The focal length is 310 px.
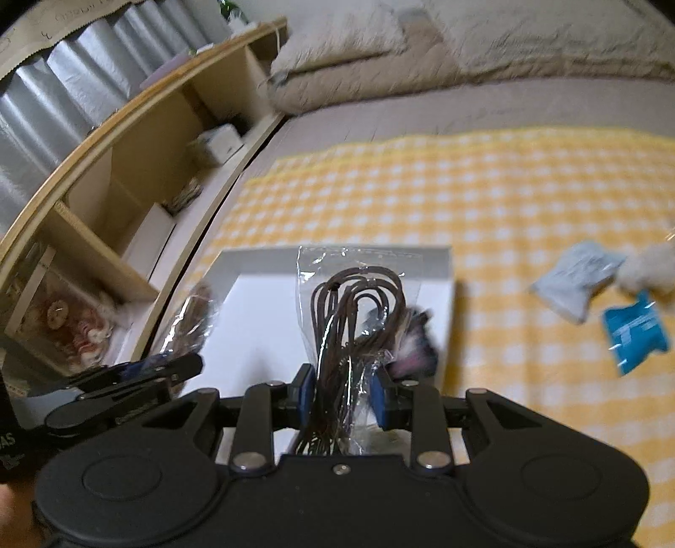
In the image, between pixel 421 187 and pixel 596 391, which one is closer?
pixel 596 391

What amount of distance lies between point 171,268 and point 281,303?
0.898 feet

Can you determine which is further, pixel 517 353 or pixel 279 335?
pixel 279 335

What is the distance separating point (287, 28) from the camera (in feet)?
2.760

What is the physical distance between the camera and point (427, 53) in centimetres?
60.3

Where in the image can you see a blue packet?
(636, 328)

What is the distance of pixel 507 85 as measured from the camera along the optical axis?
0.540 metres

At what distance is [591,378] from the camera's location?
203 mm

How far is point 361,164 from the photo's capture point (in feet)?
1.708

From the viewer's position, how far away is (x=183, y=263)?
0.527 meters

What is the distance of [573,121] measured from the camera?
387 mm

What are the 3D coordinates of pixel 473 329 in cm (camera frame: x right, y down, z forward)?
(12.4, 3.5, 28.6)

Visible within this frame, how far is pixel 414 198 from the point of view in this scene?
1.409 feet

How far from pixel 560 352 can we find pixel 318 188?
0.442 m

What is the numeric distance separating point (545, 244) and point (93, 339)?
0.673m

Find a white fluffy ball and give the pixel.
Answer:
(649, 270)

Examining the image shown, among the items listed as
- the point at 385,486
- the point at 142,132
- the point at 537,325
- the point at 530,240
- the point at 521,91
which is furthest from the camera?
the point at 142,132

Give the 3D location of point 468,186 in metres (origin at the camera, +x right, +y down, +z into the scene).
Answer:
(0.172, -0.150, 0.402)

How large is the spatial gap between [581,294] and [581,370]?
0.073 meters

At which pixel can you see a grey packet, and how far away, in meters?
[573, 279], 0.244 meters
